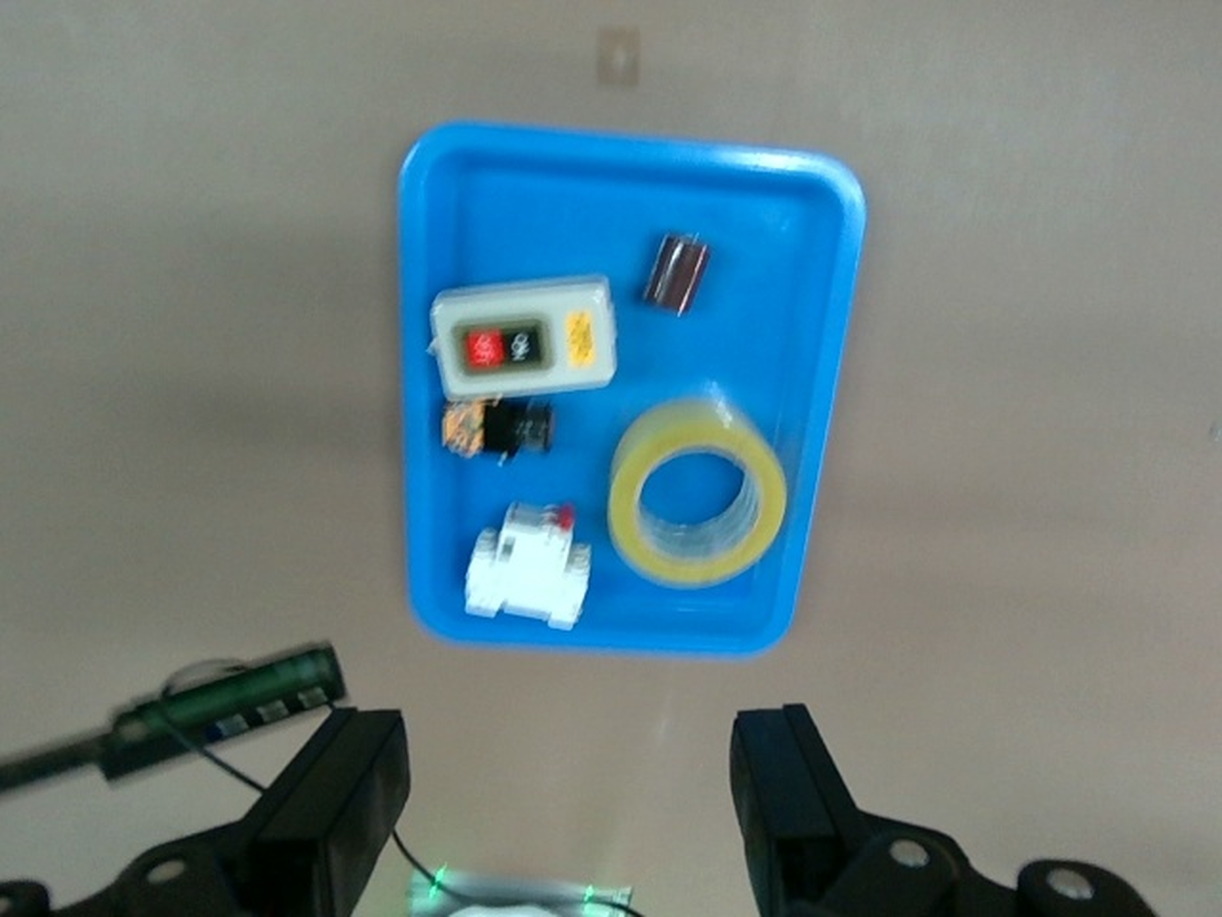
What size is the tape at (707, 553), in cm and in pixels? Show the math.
Real size ≈ 12.0 cm
Opposite edges: (697, 400), (697, 585)
Size in pixels = 585 - 400 = 185 px
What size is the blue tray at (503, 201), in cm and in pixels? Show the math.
Real size ≈ 32.8 cm
Opposite edges: (598, 648), (637, 138)
Size in pixels = √((637 - 598)² + (648 - 138)²) = 511 px
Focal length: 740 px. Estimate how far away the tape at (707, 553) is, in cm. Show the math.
Distance = focal length × real size / size in pixels = 740 × 12.0 / 185 = 48.0 cm
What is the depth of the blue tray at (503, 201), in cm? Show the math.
Distance = focal length × real size / size in pixels = 740 × 32.8 / 511 = 47.5 cm
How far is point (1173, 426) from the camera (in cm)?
50.1
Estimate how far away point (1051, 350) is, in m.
0.479
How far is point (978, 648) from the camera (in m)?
0.564
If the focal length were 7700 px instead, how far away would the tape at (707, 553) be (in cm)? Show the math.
Distance = focal length × real size / size in pixels = 7700 × 12.0 / 185 = 499.5 cm
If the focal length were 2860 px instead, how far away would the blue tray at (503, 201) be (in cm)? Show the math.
Distance = focal length × real size / size in pixels = 2860 × 32.8 / 511 = 183.6 cm
